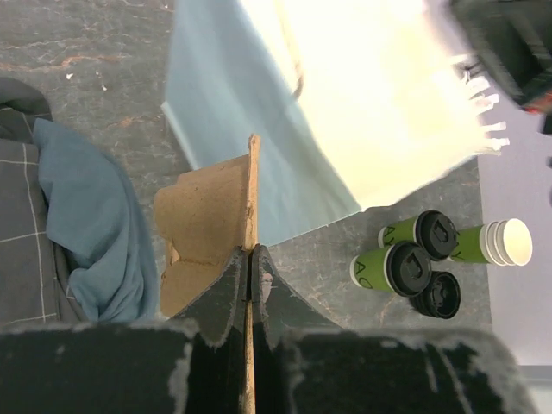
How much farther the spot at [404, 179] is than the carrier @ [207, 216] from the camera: 2.8 inches.
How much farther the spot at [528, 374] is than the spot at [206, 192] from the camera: 13.7 inches.
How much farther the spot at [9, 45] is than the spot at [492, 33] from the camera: 9.7 inches.
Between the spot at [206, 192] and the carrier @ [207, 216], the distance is 0.4 inches.
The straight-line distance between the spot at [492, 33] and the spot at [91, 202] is 15.2 inches.
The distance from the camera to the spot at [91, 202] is 15.7 inches.
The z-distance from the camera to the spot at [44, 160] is 16.0 inches.
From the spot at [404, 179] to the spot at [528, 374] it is 17.9 inches.
